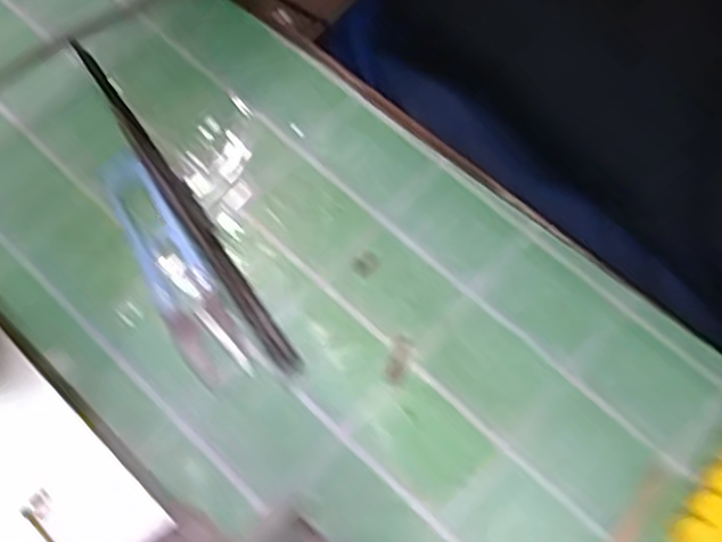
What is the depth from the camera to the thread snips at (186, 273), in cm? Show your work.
Opposite edges: (107, 161), (236, 380)
True span across the view ≈ 10.3 cm
Apparent span = √((236 − 107)² + (380 − 161)²) = 254 px
Focal length ≈ 810 px
Depth = focal length × true span / apparent span = 810 × 10.3 / 254 = 32.8 cm
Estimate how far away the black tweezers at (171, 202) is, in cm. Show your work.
Opposite edges: (69, 40), (292, 374)
True span across the view ≈ 16.7 cm
Apparent span = √((292 − 69)² + (374 − 40)²) = 402 px
Depth = focal length × true span / apparent span = 810 × 16.7 / 402 = 33.6 cm
